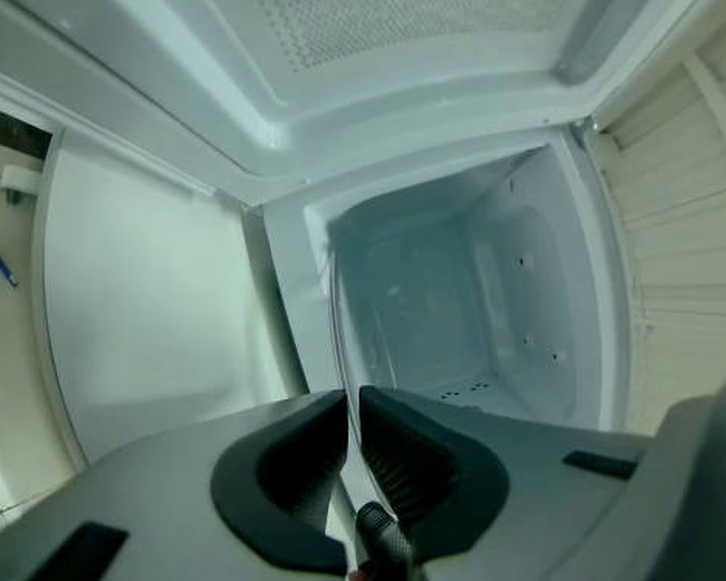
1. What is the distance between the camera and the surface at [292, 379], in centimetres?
About 16.1 cm from the camera.
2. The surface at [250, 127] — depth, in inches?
The depth is 2.9 in.
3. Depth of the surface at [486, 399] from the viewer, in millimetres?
Estimated at 325 mm.
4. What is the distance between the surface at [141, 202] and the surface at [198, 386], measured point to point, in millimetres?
I'd say 87 mm.
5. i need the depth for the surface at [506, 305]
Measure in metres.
0.312 m.
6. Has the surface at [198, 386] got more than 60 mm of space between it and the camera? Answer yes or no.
Yes
